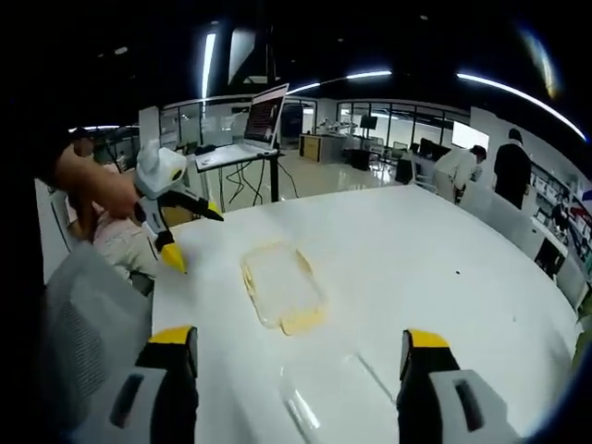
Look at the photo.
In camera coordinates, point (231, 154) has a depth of 0.641 m.
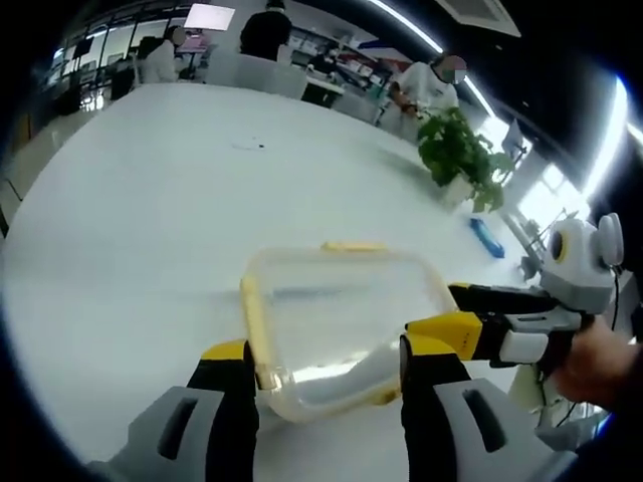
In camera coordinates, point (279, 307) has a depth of 0.166 m.
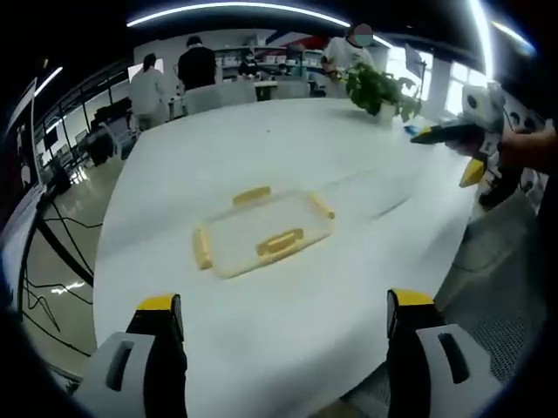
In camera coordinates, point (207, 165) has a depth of 0.402 m.
